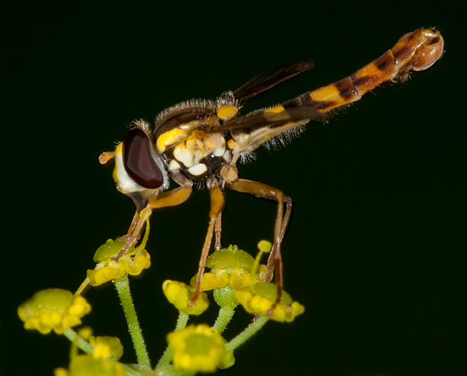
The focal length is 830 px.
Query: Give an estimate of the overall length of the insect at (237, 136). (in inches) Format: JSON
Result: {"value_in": 0.4}
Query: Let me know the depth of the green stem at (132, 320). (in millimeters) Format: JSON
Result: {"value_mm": 21}
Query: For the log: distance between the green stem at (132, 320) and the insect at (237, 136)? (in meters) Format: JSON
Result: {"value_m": 0.007}
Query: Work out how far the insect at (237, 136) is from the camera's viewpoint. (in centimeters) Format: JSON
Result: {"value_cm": 2.5}
